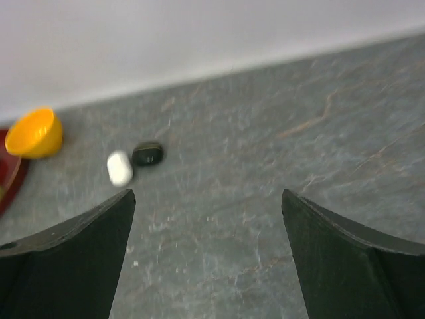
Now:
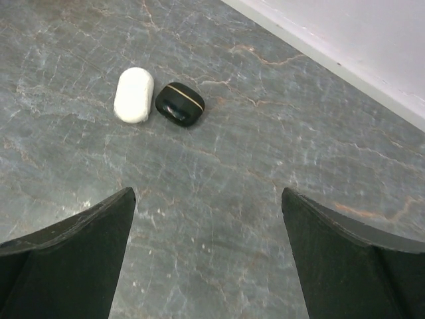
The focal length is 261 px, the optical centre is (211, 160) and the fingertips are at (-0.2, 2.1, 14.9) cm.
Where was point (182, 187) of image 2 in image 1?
[175, 196]
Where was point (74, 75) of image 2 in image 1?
[85, 184]
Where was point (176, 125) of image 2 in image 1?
[153, 166]
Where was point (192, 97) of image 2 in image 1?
[151, 146]
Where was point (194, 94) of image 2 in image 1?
[152, 144]
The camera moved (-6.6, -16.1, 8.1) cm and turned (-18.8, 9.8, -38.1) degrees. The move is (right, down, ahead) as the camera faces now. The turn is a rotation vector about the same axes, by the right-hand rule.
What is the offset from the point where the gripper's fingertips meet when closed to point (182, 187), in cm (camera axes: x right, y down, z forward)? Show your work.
Match in image 1: (175, 196)
Lens distortion: small
Without the rotation = (175, 196) rotated by (18.8, -9.8, 38.1) degrees = (142, 68)
Parallax in y = 68 - 187 = -119 px
Pixels from centre = 68 - 160 = -92 px
Depth = (focal length * move down - pixels from centre * move ahead) / parallax = (261 * (-16.1) - (-92) * 8.1) / (-119) = (-4202.1 - (-745.2)) / (-119) = -3456.9 / (-119) = 29.0 cm
Right of the camera = (x - centre x) * depth / focal length = (182 - 211) * 29.0 / 261 = -3.2 cm
Down from the camera = (y - centre y) * depth / focal length = (187 - 160) * 29.0 / 261 = 3.0 cm
From the fingertips = (right, down, depth) - fingertips = (-3.2, 3.0, 29.0) - (-0.2, 2.1, 14.9) = (-3.0, 0.9, 14.1) cm
Would closing now pinch that exact spot? no
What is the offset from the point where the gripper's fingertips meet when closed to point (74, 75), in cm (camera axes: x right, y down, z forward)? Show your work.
Match in image 1: (85, 184)
Lens distortion: small
Without the rotation = (85, 184) rotated by (18.8, -9.8, 38.1) degrees = (59, -16)
Parallax in y = -16 - 75 = -91 px
Pixels from centre = -16 - 160 = -176 px
Depth = (focal length * move down - pixels from centre * move ahead) / parallax = (261 * (-16.1) - (-176) * 8.1) / (-91) = (-4202.1 - (-1425.6)) / (-91) = -2776.5 / (-91) = 30.5 cm
Right of the camera ≈ -16.2 cm
Down from the camera ≈ -10.0 cm
From the fingertips = (right, down, depth) - fingertips = (-16.2, -10.0, 30.5) - (-0.2, 2.1, 14.9) = (-16.0, -12.1, 15.6) cm
Would closing now pinch that exact spot? no
